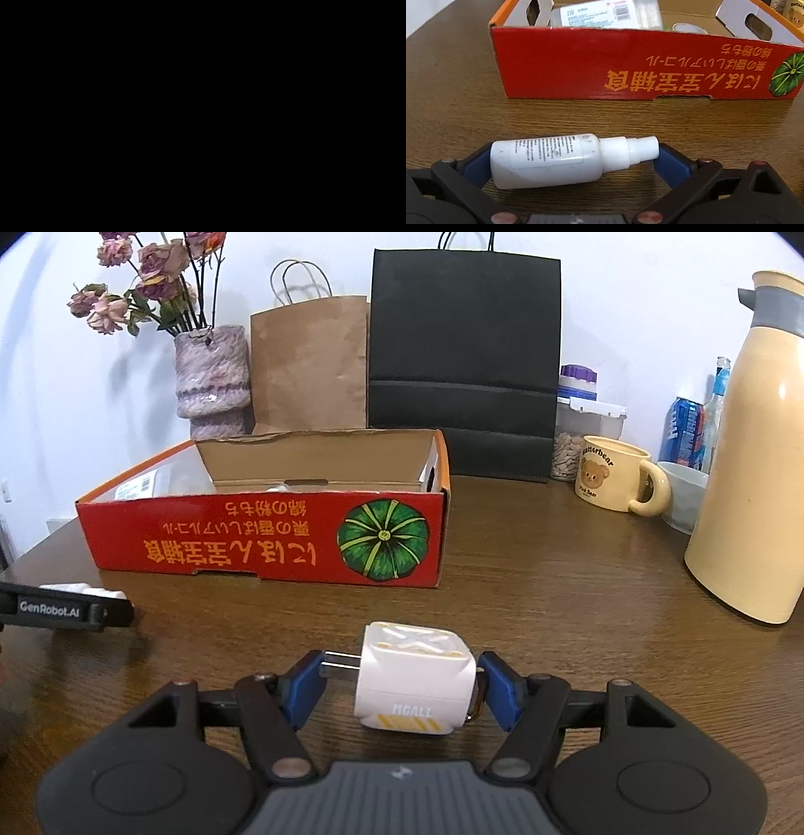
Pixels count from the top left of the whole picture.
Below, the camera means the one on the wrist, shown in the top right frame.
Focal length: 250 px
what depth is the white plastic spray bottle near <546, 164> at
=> Roughly 0.120 meters.
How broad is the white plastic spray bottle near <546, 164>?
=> Roughly 0.026 meters.
